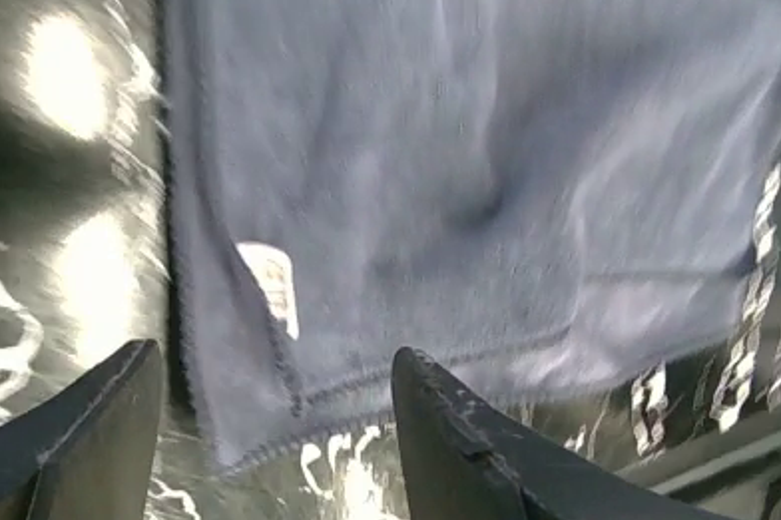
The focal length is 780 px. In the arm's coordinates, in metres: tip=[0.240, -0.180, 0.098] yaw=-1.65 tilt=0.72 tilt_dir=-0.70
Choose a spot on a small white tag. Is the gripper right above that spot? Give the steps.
Small white tag: at (271, 263)
Going straight down, the gripper lands at: (135, 249)
Offset right in the image ≈ 0.044 m
Offset up in the image ≈ -0.010 m
Image right, in the arm's axes = (cos(yaw), sin(yaw)) = (cos(-1.65), sin(-1.65)) = (-0.079, -0.997)
Image up, in the arm's axes = (-sin(yaw), cos(yaw)) = (0.997, -0.079)
Move = offset right × image right + offset up × image up = 0.044 × (-0.079, -0.997) + (-0.010) × (0.997, -0.079) = (-0.013, -0.043) m
Goal = tip + move = (0.240, -0.180) + (-0.013, -0.043) = (0.227, -0.223) m
Distance to move = √((-0.013)² + (-0.043)²) = 0.045 m
Lined up (within 0.02 m)? 0.045 ≥ 0.02, so no
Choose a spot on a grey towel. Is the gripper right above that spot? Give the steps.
Grey towel: at (497, 34)
Going straight down, the gripper lands at: (135, 249)
Offset right in the image ≈ 0.126 m
Offset up in the image ≈ 0.061 m
Image right, in the arm's axes = (cos(yaw), sin(yaw)) = (cos(-1.65), sin(-1.65)) = (-0.079, -0.997)
Image up, in the arm's axes = (-sin(yaw), cos(yaw)) = (0.997, -0.079)
Move = offset right × image right + offset up × image up = 0.126 × (-0.079, -0.997) + 0.061 × (0.997, -0.079) = (0.051, -0.130) m
Goal = tip + move = (0.240, -0.180) + (0.051, -0.130) = (0.291, -0.310) m
Distance to move = √(0.051² + (-0.130)²) = 0.140 m
Lined up (within 0.02 m)? 0.140 ≥ 0.02, so no
